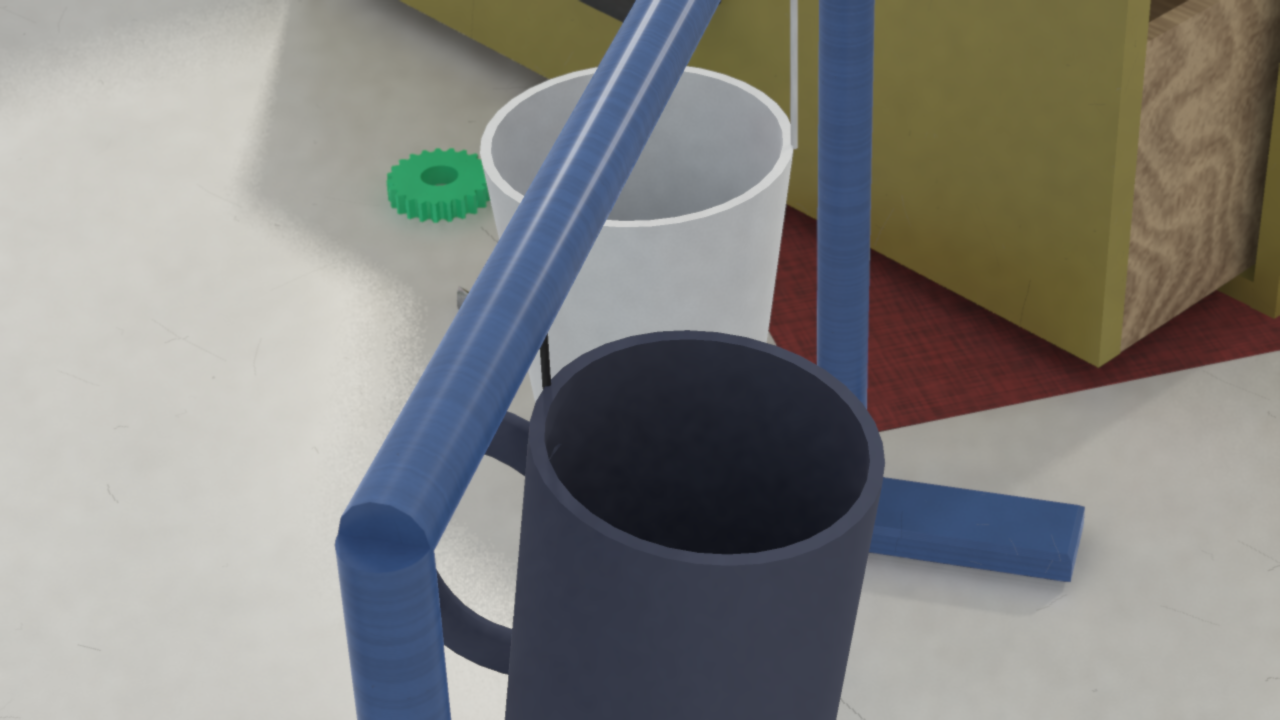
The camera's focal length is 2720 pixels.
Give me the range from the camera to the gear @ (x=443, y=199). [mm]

1078 millimeters.

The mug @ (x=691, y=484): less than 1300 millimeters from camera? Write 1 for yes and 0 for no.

1

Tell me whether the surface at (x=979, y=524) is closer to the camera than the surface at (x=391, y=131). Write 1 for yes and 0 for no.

1

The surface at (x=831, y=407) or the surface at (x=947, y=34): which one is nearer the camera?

The surface at (x=831, y=407).

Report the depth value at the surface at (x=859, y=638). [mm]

873 millimeters.

